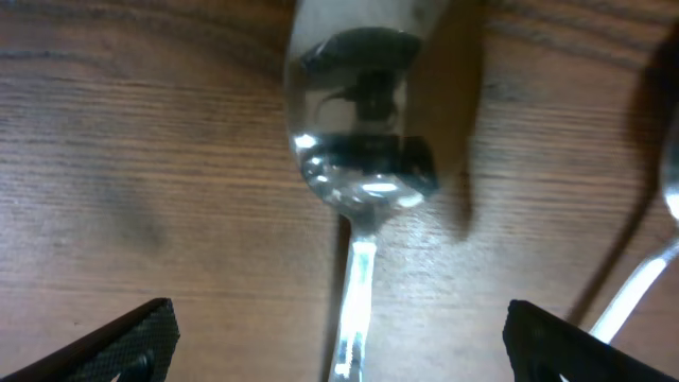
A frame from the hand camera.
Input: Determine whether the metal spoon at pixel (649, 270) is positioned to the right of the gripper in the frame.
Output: Yes
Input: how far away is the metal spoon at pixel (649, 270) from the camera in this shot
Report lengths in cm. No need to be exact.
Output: 12 centimeters
